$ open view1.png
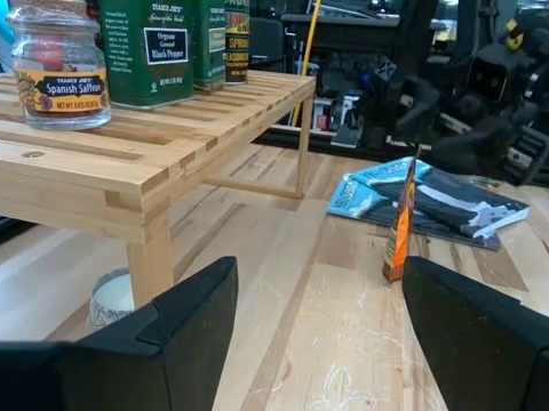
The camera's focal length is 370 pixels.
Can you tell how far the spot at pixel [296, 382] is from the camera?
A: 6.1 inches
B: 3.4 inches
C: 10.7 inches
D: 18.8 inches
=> C
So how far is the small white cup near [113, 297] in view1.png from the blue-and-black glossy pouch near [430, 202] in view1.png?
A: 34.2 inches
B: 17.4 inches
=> B
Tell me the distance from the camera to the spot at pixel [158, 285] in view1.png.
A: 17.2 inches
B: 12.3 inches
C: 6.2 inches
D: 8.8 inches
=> C
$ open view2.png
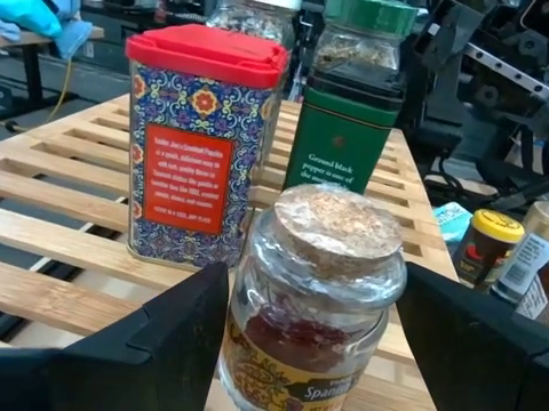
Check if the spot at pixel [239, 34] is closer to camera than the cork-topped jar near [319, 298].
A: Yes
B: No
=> B
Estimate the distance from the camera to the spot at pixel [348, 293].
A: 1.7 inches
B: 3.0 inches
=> B
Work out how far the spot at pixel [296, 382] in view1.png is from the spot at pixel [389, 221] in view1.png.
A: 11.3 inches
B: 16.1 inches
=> A
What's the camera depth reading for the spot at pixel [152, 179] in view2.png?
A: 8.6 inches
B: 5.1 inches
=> B
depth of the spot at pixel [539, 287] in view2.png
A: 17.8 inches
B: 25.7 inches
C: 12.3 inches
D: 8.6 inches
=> C
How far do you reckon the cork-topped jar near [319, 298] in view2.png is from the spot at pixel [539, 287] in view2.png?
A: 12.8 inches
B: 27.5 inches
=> A
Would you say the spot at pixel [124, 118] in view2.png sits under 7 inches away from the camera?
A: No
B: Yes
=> A
